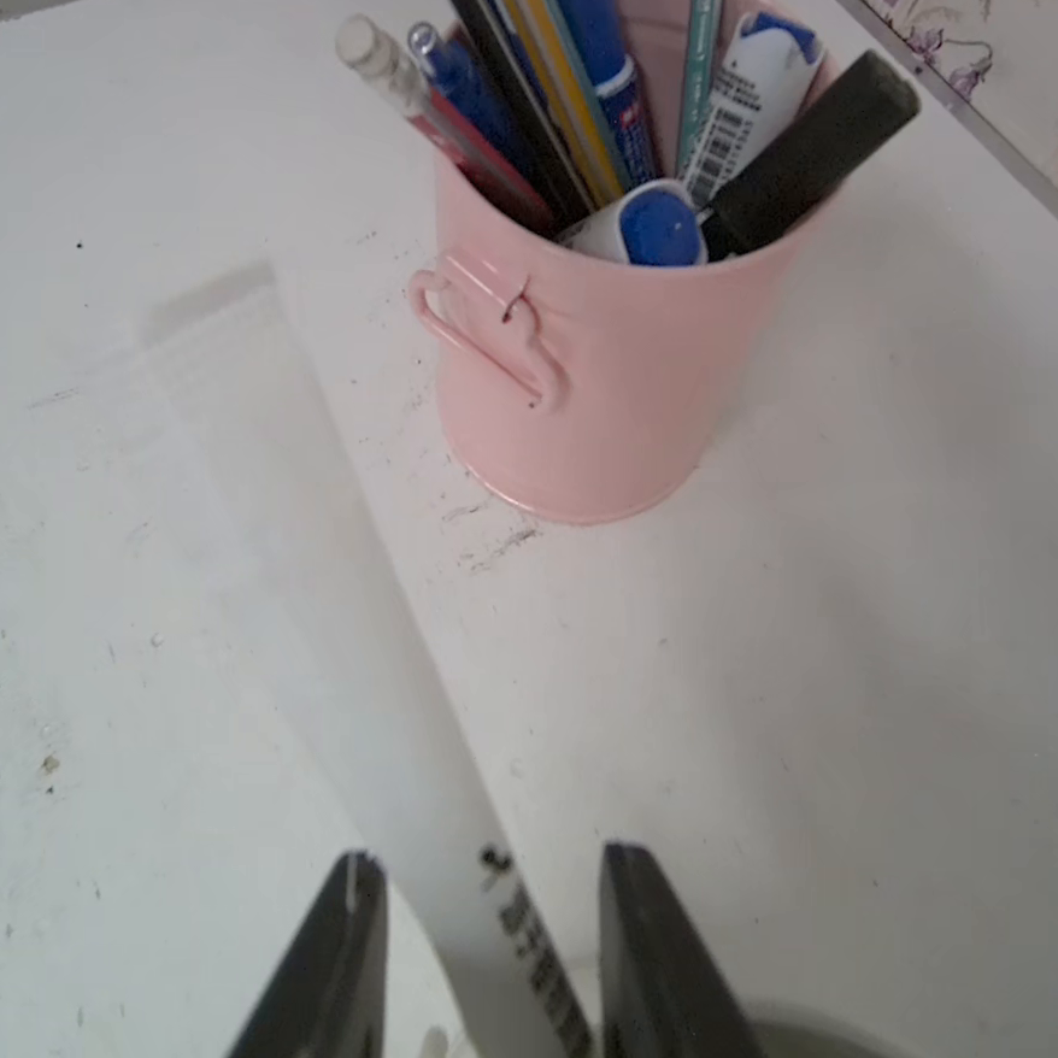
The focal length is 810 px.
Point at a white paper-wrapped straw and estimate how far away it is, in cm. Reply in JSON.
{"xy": [328, 564], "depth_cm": 24.5}
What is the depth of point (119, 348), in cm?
27.7
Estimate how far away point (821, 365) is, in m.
0.29
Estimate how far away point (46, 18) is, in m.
0.35
